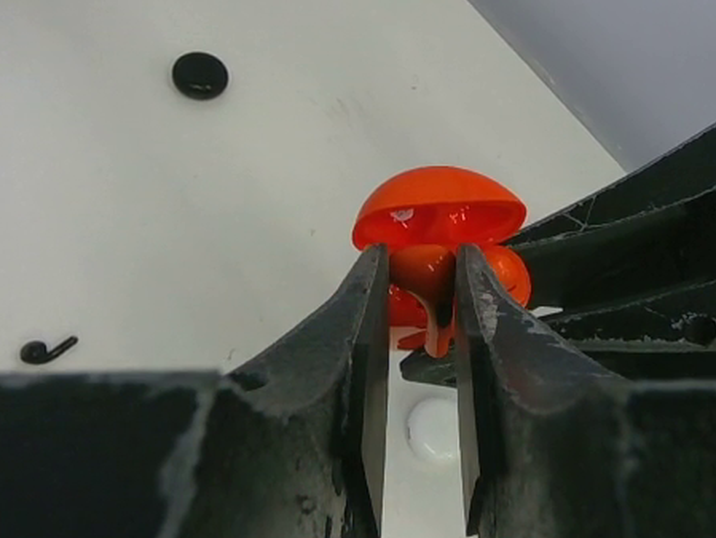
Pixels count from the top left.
**If the camera had to face away from the black round case at (201, 75), which way would it rotate, left or right?
(A) left
(B) right**
B

**To drop the black round case at (201, 75) out of the shot soonest, which way should the camera pan, right or left?
(A) right
(B) left**
A

